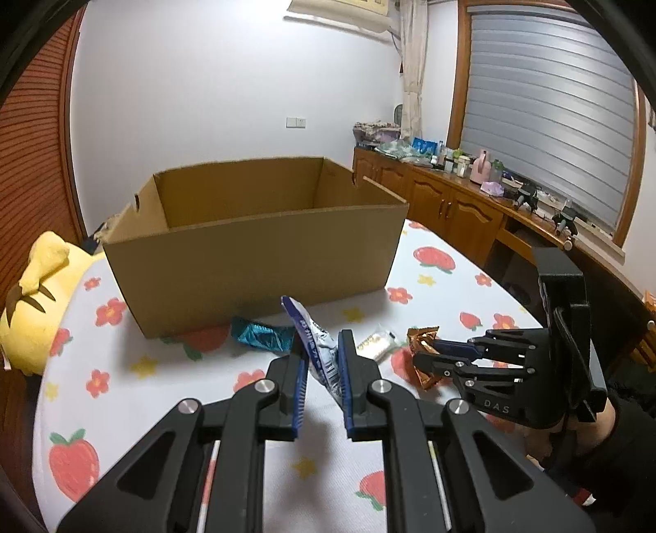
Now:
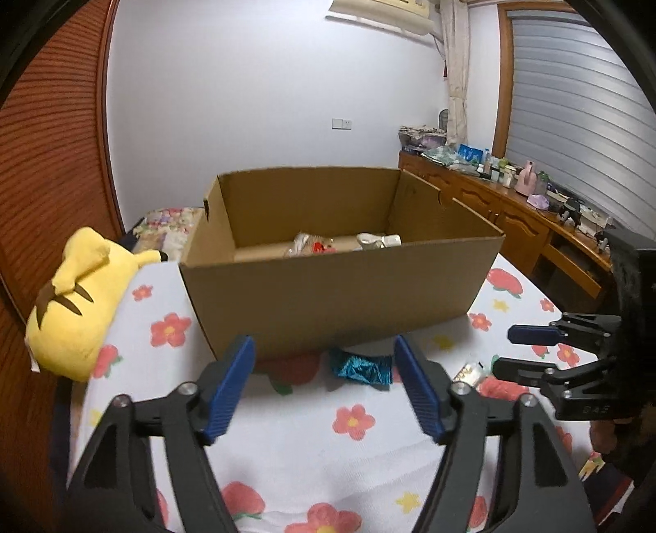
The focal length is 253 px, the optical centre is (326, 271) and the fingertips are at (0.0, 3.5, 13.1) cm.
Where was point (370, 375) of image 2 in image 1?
[271, 342]
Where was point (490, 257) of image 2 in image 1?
[395, 227]
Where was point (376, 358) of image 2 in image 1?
[279, 327]
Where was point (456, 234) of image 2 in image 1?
[352, 205]
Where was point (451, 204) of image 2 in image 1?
[362, 183]
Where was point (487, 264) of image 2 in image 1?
[394, 234]
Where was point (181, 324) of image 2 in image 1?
[119, 306]
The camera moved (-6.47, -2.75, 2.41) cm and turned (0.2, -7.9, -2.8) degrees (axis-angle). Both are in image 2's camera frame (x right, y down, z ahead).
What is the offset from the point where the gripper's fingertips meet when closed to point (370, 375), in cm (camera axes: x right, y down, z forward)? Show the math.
In image 1: (271, 342)
Lens distortion: too large to triangulate
Depth by eye ≈ 21.5 cm
Right of the camera ≈ 4.1 cm
Down from the camera ≈ 9.5 cm
From the fingertips = (right, down, depth) - fingertips = (4.1, 9.5, 21.5) - (0.0, 3.5, 13.1) = (4.1, 6.0, 8.4) cm
Is that point where the fingertips would close? no
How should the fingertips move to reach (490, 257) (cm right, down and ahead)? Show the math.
In image 1: (395, 227)
Lens distortion: too large to triangulate
Depth by eye ≈ 22.9 cm
Right of the camera ≈ 17.7 cm
Down from the camera ≈ -1.6 cm
From the fingertips = (right, down, depth) - fingertips = (17.7, -1.6, 22.9) - (0.0, 3.5, 13.1) = (17.7, -5.1, 9.8) cm
Is that point where the fingertips would close? no
